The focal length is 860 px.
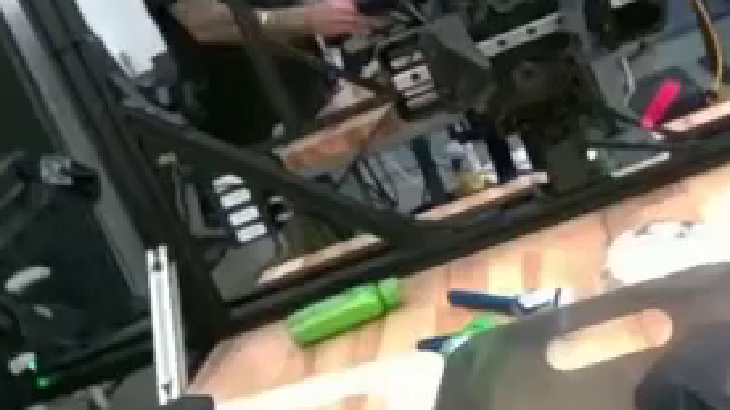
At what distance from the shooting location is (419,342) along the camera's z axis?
63.0cm

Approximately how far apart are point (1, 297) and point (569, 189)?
57.5 centimetres

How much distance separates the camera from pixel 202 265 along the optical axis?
2.657ft

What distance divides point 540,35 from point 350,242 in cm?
35.9

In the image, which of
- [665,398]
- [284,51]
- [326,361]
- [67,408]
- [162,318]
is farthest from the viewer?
[284,51]

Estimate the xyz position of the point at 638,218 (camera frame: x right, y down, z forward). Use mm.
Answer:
(216, 11, 680)

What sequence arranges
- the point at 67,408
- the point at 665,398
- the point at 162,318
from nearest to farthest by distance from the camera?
the point at 665,398 → the point at 162,318 → the point at 67,408

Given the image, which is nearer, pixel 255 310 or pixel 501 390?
pixel 501 390

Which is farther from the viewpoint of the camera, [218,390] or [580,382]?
[218,390]

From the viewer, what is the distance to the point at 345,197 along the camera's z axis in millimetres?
776

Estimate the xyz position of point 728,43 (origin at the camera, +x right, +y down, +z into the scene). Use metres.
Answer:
(1.902, -0.837, 4.565)

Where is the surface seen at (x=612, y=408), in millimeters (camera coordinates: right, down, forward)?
(115, 95, 392)

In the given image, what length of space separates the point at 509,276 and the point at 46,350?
0.515 m

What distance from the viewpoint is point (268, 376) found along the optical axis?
684 mm

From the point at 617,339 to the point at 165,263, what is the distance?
0.509m

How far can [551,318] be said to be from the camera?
1.279 ft

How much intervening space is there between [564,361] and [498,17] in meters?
0.272

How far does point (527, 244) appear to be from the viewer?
2.381ft

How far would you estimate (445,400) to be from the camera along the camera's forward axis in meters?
0.359

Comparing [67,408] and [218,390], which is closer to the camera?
[218,390]

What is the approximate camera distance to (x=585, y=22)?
56.8 centimetres

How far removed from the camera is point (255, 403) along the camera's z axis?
436mm

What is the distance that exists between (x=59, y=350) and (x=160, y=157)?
0.892ft
